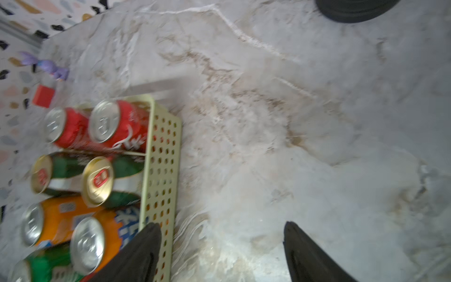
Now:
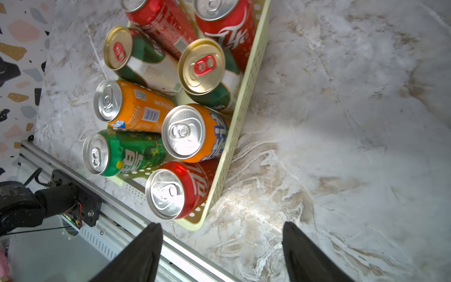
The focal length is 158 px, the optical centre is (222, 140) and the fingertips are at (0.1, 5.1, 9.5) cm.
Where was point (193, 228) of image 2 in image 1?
out of view
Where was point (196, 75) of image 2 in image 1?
[95, 188]
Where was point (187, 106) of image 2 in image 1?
[90, 218]
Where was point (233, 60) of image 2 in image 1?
[128, 165]
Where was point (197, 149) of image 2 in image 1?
[99, 260]
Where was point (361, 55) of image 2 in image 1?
[249, 121]
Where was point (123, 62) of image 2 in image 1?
[44, 186]
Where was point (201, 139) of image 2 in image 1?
[103, 248]
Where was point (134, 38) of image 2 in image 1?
[54, 162]
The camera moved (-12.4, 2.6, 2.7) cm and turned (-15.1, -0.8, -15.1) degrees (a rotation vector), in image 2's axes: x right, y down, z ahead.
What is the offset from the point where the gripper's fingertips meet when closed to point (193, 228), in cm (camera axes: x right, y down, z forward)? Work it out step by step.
In image 1: out of view, so can't triangulate
Estimated depth ≈ 20.2 cm
Right of the camera ≈ -3.7 cm
Down from the camera ≈ 10.5 cm
Offset = (right, down, depth) − fingertips = (-3.7, 10.5, 20.2) − (0.1, 5.1, 9.5) = (-3.8, 5.4, 10.7) cm
Between the fingers? no
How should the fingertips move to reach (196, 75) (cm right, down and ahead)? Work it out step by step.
In image 1: (95, 188)
Lens distortion: small
Without the rotation = (95, 188) rotated by (15.1, 0.8, 15.1) degrees = (98, 112)
Parallax in x = 98 − 196 = -98 px
Pixels from centre = 98 − 222 = -124 px
Depth = (focal length × move right − pixels from centre × move ahead) / parallax = (158 × (-12.4) − (-124) × 2.7) / (-98) = (-1959.2 − (-334.8)) / (-98) = -1624.4 / (-98) = 16.6 cm
Right of the camera ≈ -2.7 cm
Down from the camera ≈ -6.3 cm
Offset = (right, down, depth) − fingertips = (-2.7, -6.3, 16.6) − (0.1, 5.1, 9.5) = (-2.8, -11.4, 7.1) cm
Between the fingers? no
